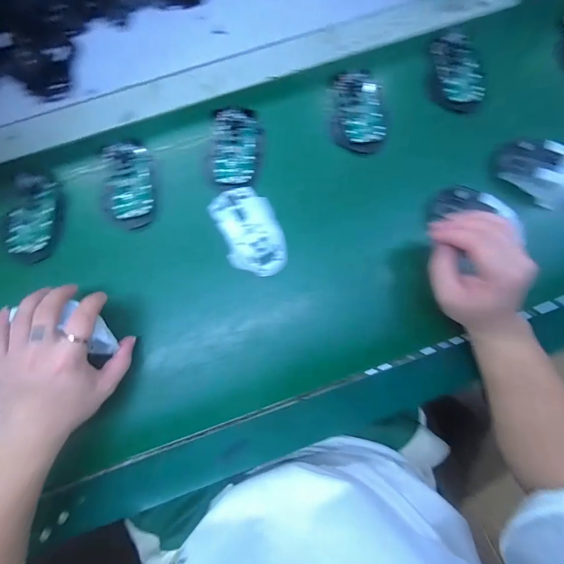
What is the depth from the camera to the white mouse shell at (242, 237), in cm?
37.7
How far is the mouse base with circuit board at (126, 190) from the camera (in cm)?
39.9
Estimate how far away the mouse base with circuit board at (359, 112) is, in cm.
41.5
